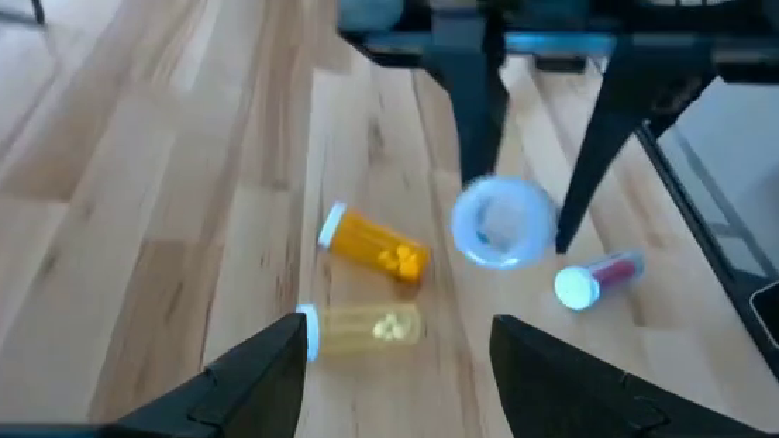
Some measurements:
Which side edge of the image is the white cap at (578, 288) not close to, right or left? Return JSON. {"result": "left"}
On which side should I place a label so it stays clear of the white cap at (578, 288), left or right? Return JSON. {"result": "left"}
